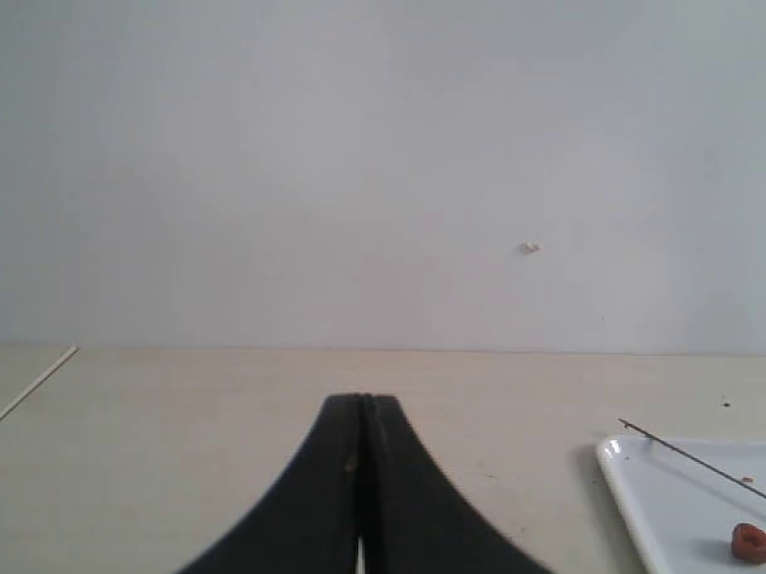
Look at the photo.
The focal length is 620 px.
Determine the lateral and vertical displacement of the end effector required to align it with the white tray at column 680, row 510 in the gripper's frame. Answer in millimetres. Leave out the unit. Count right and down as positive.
[230, 248]
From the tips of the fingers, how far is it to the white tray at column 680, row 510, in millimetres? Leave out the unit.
430
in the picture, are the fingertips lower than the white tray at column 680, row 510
no
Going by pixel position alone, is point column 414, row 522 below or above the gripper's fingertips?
below
